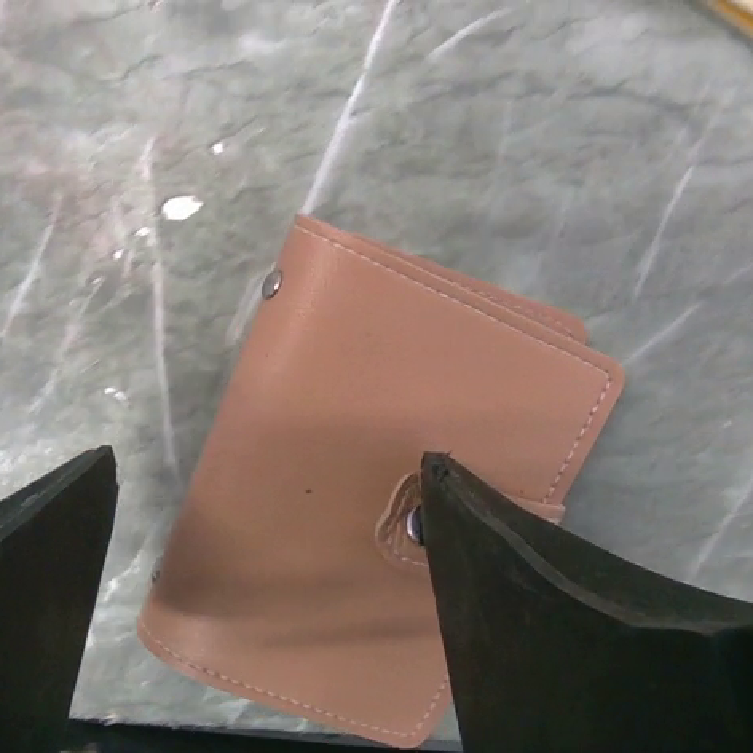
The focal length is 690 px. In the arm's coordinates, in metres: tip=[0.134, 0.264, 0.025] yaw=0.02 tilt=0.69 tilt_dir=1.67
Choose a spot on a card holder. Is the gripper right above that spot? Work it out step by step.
Card holder: at (406, 362)
Spot straight below the gripper: (263, 466)
Offset right in the image ≈ 0.029 m
Offset up in the image ≈ 0.022 m
Image right, in the arm's axes = (cos(yaw), sin(yaw)) = (cos(0.02), sin(0.02)) = (1.000, 0.020)
Image up, in the arm's axes = (-sin(yaw), cos(yaw)) = (-0.020, 1.000)
Move = offset right * image right + offset up * image up = 0.029 * (1.000, 0.020) + 0.022 * (-0.020, 1.000) = (0.029, 0.023) m
New position = tip + move = (0.134, 0.264) + (0.029, 0.023) = (0.163, 0.287) m
Length of the move = sqrt(0.029^2 + 0.023^2) = 0.037 m
Lined up (within 0.02 m)? 0.037 >= 0.02, so no
